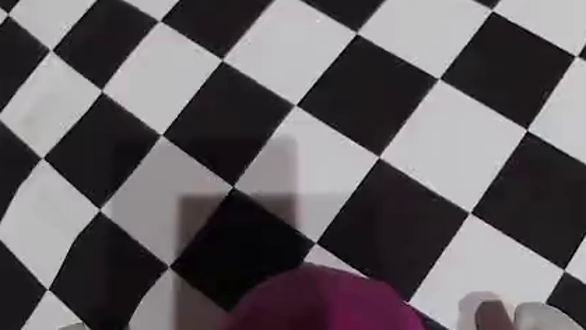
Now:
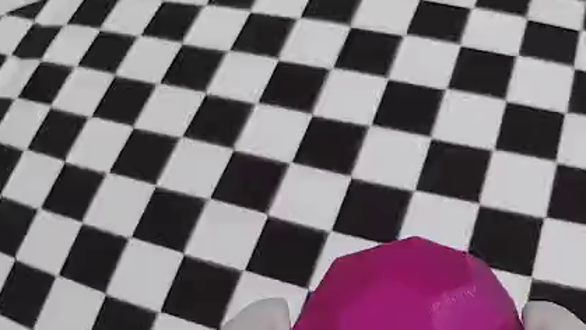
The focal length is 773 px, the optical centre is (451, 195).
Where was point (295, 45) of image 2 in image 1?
out of view
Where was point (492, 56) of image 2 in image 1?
out of view
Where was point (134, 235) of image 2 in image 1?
[584, 54]
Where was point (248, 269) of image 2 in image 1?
out of view
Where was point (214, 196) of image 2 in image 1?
out of view
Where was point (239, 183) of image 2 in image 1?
out of view
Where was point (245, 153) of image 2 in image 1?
out of view
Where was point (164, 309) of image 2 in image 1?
out of view
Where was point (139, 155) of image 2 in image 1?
out of view
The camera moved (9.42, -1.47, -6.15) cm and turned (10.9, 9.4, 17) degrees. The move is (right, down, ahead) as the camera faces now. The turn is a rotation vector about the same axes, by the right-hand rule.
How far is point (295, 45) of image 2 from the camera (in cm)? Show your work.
Match in image 1: out of view, so can't triangulate
Estimated depth: about 26.4 cm
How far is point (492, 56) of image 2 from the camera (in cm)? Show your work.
Match in image 1: out of view, so can't triangulate
Estimated depth: about 26.1 cm
